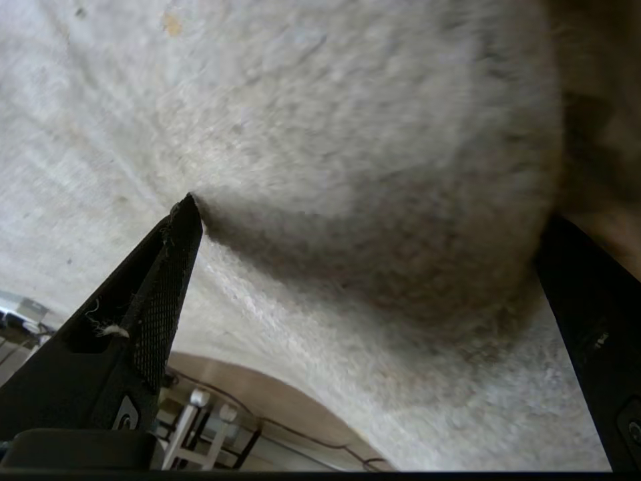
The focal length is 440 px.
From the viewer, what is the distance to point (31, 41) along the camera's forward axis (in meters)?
0.154

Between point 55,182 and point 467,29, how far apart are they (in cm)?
23.8

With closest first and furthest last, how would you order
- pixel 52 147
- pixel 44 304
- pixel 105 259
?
pixel 52 147 < pixel 105 259 < pixel 44 304

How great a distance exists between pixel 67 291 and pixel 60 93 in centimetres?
45.1

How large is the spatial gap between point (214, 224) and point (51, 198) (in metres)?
0.161

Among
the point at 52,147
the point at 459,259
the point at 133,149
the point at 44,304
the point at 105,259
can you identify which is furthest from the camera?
the point at 44,304

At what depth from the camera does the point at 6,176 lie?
0.264m

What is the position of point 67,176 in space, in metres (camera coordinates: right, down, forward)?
(-0.136, -0.034, 0.233)

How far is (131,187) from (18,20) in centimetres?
7.7

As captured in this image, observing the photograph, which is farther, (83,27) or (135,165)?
(135,165)

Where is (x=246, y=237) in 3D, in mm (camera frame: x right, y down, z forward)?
(-28, -1, 165)

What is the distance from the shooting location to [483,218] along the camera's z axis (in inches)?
4.52

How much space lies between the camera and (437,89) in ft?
0.278

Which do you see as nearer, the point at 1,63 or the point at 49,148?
the point at 1,63

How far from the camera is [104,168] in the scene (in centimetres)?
20.8

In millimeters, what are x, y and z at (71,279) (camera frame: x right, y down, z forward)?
(-271, 43, 469)

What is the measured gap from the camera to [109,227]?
27.7 cm

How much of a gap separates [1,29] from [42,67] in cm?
1.6

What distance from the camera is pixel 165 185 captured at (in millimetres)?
171

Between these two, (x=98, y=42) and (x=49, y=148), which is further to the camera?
(x=49, y=148)

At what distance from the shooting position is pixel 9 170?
25.4 centimetres

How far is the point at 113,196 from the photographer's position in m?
0.233

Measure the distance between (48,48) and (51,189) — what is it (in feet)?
0.409
